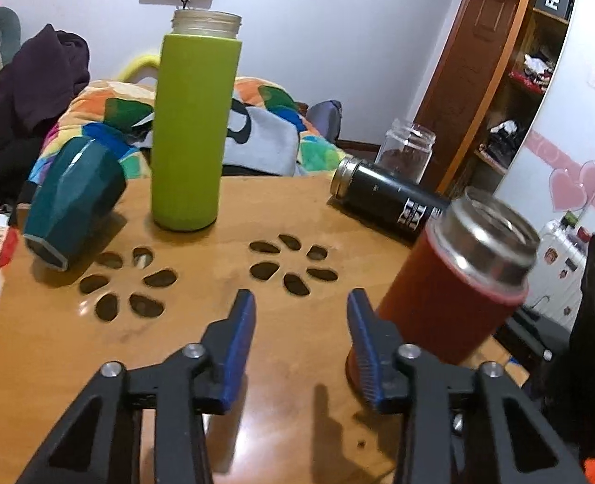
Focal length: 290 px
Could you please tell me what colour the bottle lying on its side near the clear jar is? The bottle lying on its side is black.
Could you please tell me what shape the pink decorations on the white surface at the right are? The pink decorations are heart-shaped.
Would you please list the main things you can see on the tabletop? Bottles, a cup and a clear jar
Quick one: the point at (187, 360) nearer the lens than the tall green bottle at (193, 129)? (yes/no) Yes
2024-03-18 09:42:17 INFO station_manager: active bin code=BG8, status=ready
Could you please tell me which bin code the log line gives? The bin code in the log line is BG8.
